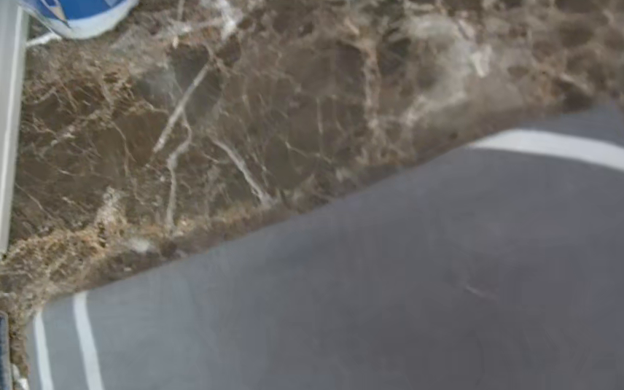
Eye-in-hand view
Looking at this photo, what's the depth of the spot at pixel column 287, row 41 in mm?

215 mm

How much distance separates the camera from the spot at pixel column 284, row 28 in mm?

217 mm

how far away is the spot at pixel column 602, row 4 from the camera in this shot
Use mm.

190 mm

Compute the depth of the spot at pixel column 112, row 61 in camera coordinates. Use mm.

235 mm

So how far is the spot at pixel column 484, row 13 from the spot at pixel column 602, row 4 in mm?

36 mm

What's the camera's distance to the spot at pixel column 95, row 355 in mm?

197 mm

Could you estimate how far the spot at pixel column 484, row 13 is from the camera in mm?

199 mm

